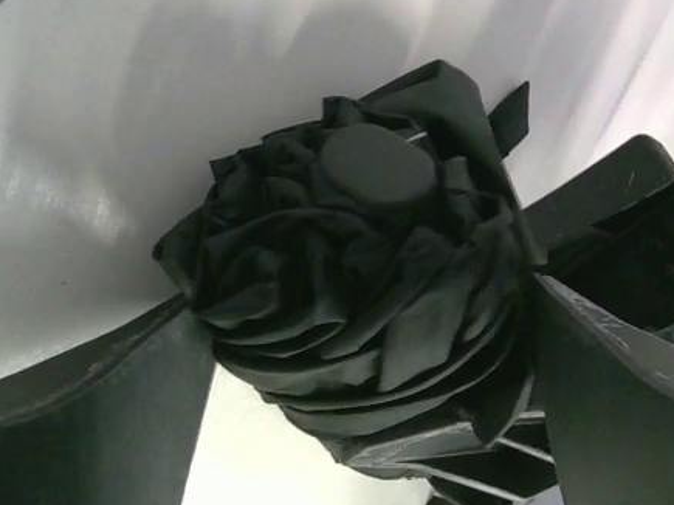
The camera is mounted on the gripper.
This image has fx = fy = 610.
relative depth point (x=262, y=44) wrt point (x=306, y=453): -4.6 inches
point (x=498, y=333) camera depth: 4.6 inches
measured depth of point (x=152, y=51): 4.4 inches
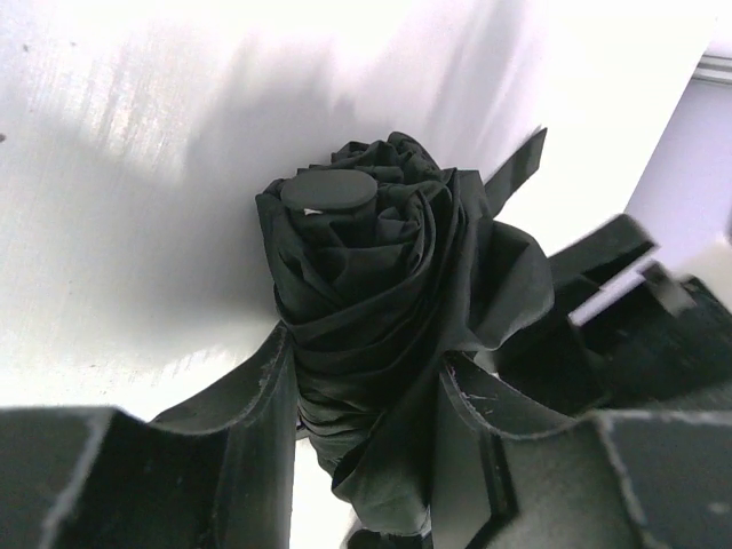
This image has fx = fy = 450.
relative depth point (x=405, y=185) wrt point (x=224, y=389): 1.2 inches
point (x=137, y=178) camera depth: 3.7 inches
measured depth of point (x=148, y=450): 1.7 inches
